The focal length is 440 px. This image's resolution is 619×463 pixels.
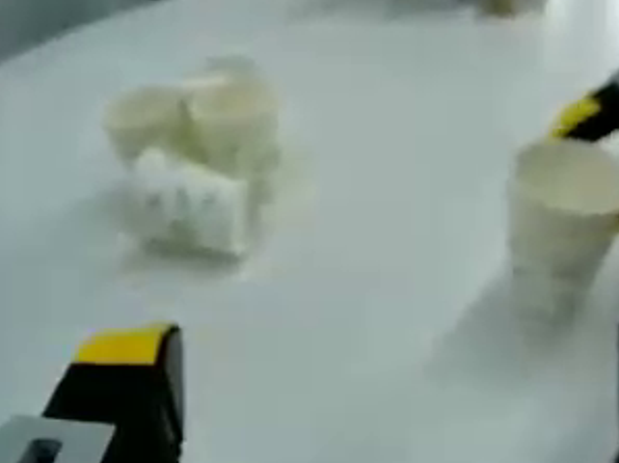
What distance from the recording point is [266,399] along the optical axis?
24.4 centimetres

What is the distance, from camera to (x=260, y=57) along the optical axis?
620mm

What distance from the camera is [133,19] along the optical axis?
2.955 feet

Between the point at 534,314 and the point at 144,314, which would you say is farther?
the point at 144,314

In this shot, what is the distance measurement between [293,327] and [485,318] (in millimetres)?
120

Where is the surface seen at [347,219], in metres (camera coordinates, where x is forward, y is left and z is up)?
(0.347, -0.030, 0.010)

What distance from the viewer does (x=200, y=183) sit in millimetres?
303

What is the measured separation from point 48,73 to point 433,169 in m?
0.724

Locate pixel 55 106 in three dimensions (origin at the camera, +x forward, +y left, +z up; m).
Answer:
(0.576, 0.396, 0.163)

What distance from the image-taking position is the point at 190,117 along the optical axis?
326 millimetres

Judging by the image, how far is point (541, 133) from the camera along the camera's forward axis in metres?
0.404

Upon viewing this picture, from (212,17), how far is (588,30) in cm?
75.5

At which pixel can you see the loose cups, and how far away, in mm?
(196, 154), 331 mm

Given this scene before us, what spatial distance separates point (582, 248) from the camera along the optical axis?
0.197m

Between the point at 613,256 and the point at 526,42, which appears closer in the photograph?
the point at 613,256

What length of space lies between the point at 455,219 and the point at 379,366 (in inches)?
5.59

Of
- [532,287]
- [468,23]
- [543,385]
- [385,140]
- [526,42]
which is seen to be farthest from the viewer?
[468,23]

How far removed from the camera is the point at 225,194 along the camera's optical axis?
30.1 centimetres
